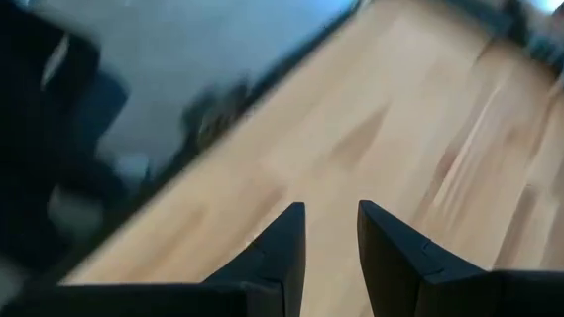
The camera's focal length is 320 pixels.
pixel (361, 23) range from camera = 48.3 cm
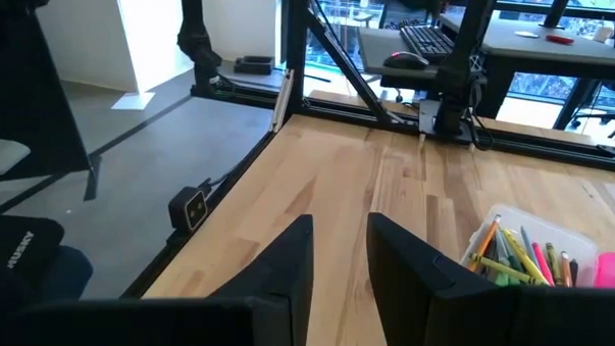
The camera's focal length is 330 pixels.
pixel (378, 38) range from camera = 125.3 cm
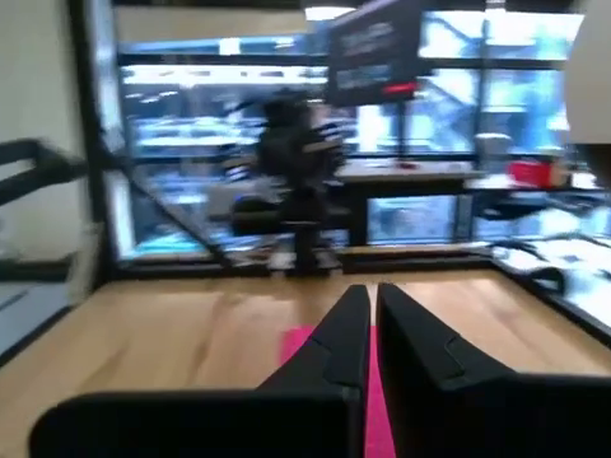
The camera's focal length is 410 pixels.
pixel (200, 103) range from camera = 352.0 cm
